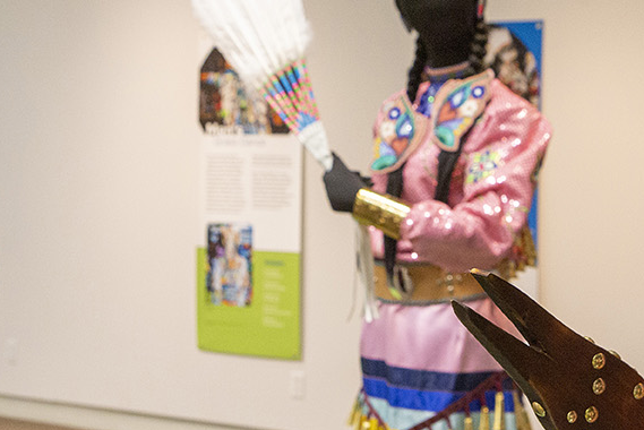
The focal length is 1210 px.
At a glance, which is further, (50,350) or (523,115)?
(50,350)

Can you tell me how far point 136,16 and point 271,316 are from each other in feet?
5.63

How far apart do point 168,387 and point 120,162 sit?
117cm

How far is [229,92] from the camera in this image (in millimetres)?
5888

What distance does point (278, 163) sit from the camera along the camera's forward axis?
18.8 feet

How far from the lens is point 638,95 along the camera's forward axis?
4.75 m

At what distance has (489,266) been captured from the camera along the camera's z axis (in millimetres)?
2613

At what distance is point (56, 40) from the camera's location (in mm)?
6578

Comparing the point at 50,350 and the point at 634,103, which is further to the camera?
the point at 50,350

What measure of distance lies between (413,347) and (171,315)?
3.67 meters

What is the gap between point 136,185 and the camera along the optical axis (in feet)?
20.7

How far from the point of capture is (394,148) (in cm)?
281

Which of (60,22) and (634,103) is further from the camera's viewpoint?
(60,22)

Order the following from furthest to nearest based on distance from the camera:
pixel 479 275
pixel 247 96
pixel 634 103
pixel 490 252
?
pixel 247 96, pixel 634 103, pixel 490 252, pixel 479 275

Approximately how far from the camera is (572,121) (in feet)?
16.1

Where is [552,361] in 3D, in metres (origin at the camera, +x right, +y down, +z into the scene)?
(0.16, 0.10, 0.85)

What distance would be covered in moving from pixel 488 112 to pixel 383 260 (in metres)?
0.41

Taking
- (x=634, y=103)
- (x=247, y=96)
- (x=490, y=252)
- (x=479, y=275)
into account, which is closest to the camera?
(x=479, y=275)

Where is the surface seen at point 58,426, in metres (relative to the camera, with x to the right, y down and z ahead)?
(-1.36, 1.09, 6.62)

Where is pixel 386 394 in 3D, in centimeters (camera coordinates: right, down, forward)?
(14, 39, 270)

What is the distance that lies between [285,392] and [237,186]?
998 millimetres

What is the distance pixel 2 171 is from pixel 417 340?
4668 millimetres

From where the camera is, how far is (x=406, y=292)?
2711 mm
